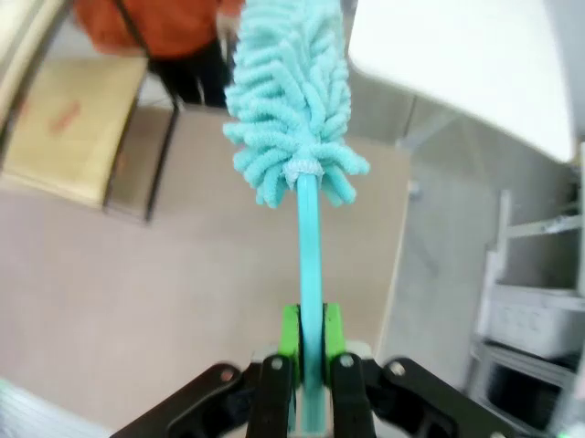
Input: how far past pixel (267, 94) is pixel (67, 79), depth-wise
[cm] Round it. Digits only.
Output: 23
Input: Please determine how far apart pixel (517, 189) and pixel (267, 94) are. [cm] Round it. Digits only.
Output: 174
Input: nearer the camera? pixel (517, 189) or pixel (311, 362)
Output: pixel (311, 362)
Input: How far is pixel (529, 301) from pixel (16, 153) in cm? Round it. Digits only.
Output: 172
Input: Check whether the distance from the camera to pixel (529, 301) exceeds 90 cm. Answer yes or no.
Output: Yes.
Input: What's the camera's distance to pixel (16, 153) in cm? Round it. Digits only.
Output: 36
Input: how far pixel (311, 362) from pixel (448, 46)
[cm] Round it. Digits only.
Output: 64
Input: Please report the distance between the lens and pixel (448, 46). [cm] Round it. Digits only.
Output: 52
